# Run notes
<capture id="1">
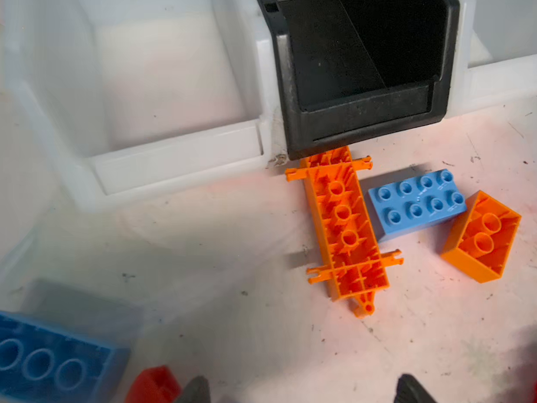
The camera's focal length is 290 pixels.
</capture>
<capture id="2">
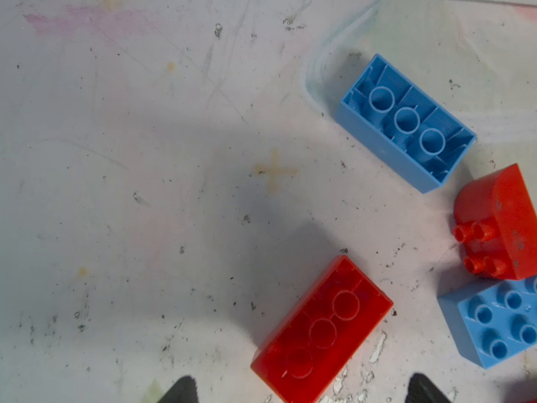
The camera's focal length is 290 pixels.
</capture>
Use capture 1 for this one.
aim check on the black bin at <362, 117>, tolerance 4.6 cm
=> No
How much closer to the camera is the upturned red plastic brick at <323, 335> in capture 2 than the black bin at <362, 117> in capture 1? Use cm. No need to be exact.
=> 6
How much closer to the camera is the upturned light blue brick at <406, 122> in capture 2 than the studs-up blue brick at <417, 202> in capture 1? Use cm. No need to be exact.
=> 4
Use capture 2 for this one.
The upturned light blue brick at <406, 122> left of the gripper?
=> No
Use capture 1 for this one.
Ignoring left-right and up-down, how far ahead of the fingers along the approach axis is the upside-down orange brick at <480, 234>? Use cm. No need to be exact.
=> 10
